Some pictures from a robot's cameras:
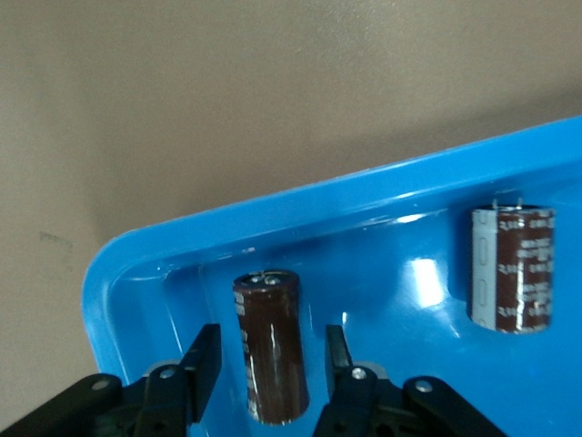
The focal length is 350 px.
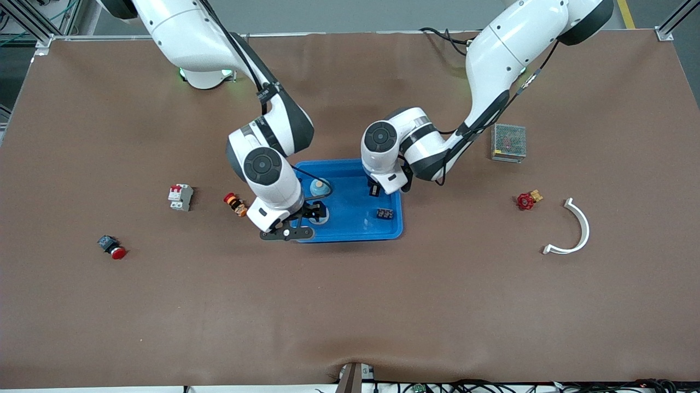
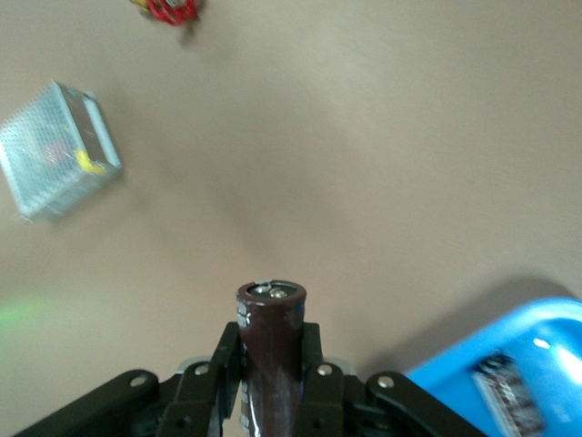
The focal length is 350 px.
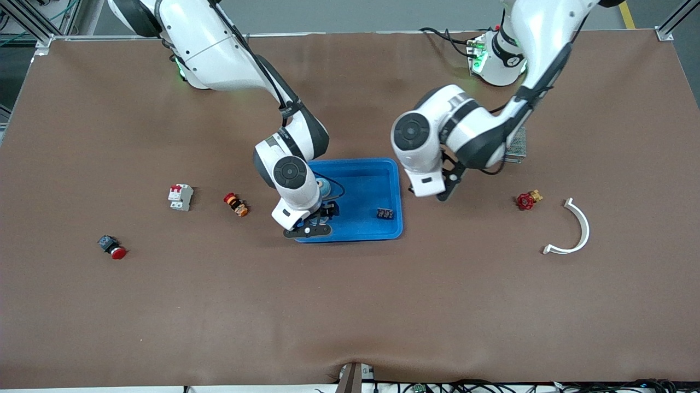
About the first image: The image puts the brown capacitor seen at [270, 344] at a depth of 5.4 inches.
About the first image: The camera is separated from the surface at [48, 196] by 7.3 inches.
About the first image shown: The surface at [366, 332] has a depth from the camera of 6.6 inches.
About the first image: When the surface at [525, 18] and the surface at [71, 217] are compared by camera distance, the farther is the surface at [71, 217].
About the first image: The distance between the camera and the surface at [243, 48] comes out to 6.3 inches.
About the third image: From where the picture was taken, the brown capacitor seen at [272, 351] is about 5.5 inches away.
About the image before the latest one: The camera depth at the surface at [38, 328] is 16.5 inches.
